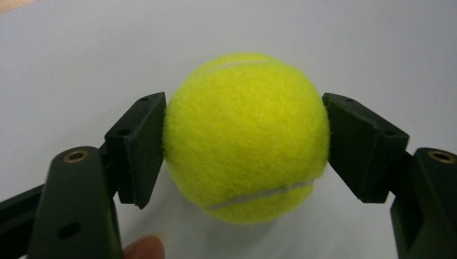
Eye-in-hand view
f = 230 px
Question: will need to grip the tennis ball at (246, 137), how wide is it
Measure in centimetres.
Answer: Something like 6.5 cm.

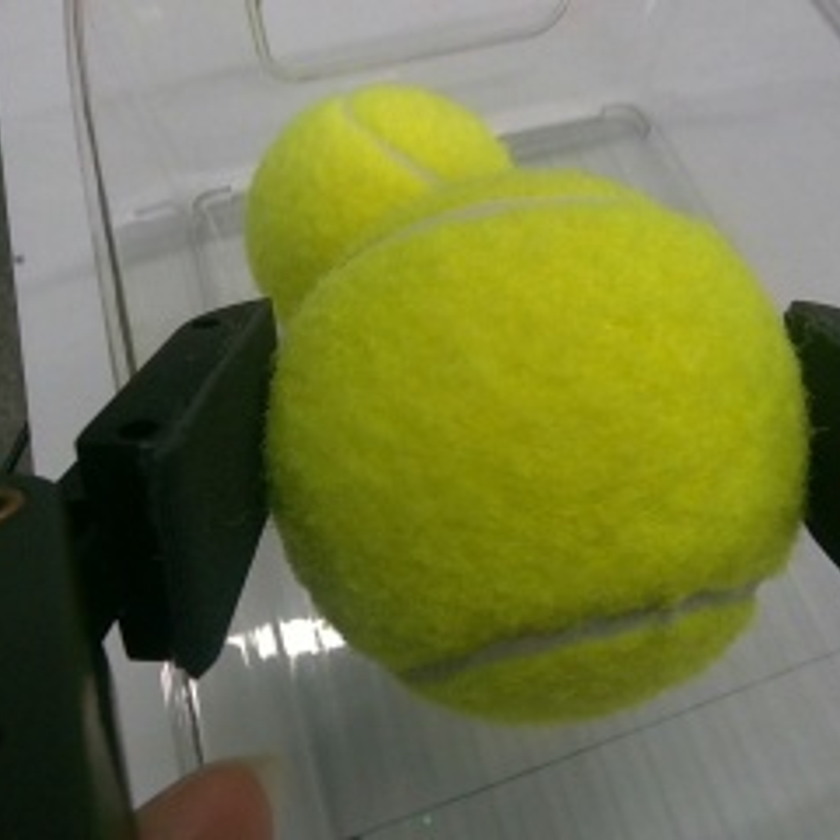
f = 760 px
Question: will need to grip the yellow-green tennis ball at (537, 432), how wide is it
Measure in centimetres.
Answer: Something like 6.6 cm.

